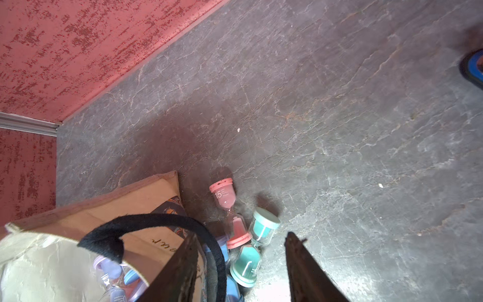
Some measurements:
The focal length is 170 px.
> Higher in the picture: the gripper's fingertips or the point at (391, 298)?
The gripper's fingertips
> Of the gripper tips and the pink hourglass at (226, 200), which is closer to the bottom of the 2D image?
The gripper tips
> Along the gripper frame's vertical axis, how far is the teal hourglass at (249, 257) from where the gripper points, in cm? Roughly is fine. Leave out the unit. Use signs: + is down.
18
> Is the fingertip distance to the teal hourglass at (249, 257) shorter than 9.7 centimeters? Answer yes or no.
No
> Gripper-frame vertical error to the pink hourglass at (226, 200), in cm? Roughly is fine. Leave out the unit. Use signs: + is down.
11
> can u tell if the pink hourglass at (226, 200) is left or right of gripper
left
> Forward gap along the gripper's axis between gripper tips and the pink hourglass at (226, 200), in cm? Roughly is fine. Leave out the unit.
16
